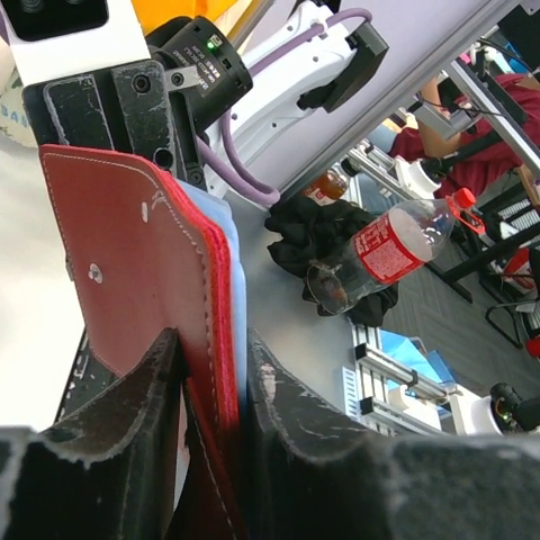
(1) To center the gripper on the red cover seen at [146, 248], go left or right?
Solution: left
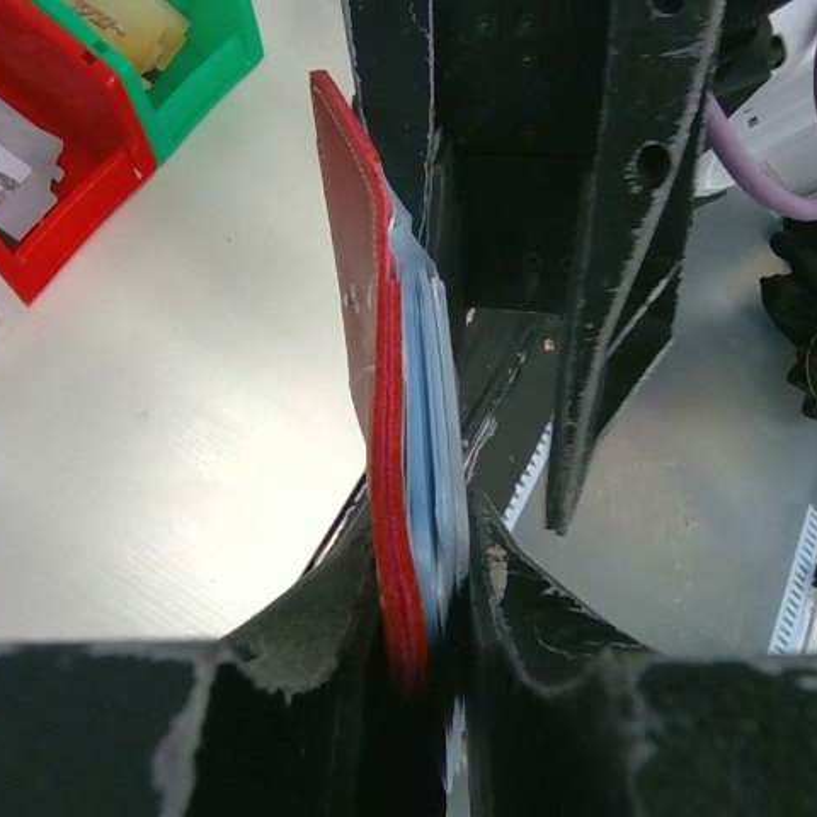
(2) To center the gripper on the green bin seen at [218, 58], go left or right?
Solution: left
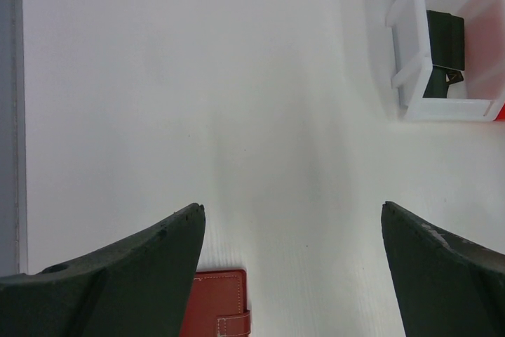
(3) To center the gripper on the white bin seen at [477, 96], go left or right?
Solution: right
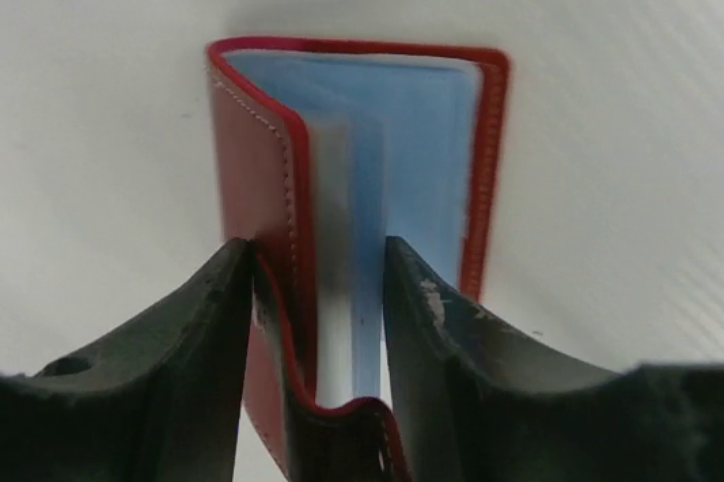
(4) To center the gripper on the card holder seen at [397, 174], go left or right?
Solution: right
